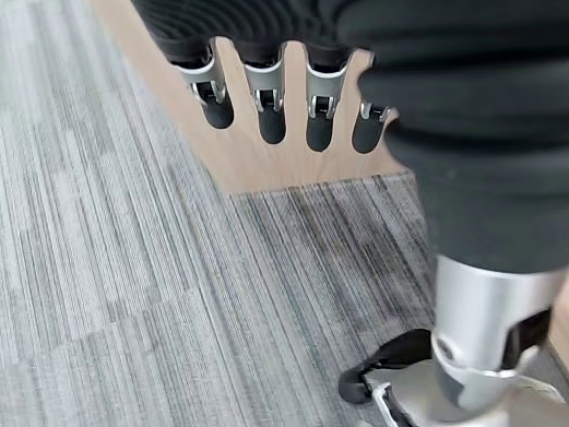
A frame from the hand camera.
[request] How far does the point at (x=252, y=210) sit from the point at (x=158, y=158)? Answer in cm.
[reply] They're about 24 cm apart.
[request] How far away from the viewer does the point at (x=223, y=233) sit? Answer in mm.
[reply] I'd say 678 mm.
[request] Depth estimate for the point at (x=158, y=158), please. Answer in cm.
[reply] About 75 cm.
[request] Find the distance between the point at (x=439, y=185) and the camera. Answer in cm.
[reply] Maybe 6 cm.
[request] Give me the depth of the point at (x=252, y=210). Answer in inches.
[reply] 27 in or so.
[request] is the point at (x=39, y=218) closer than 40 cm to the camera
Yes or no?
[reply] no
